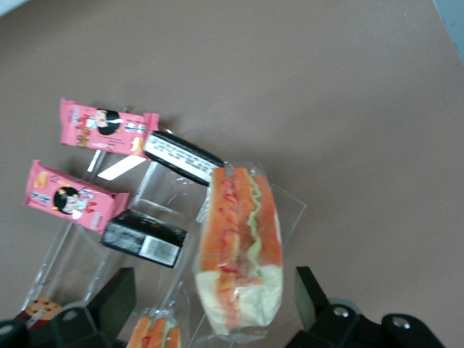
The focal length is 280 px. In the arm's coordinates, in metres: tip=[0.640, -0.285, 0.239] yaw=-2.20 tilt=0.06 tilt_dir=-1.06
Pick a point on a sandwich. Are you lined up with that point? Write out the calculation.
Sandwich: at (240, 250)
Going straight down, the gripper lands at: (217, 270)
Error right in the picture ≈ 0.013 m
Error up in the picture ≈ 0.007 m
Picture right, in the arm's axes = (cos(yaw), sin(yaw)) = (cos(-2.20), sin(-2.20)) = (-0.589, -0.808)
Picture up, in the arm's axes = (-sin(yaw), cos(yaw)) = (0.808, -0.589)
Move = error right * picture right + error up * picture up = 0.013 * (-0.589, -0.808) + 0.007 * (0.808, -0.589) = (-0.002, -0.015) m
New position = tip + move = (0.640, -0.285) + (-0.002, -0.015) = (0.638, -0.300) m
Distance to move = sqrt((-0.002)^2 + (-0.015)^2) = 0.015 m
Lined up (within 0.02 m)? 0.015 < 0.02, so yes
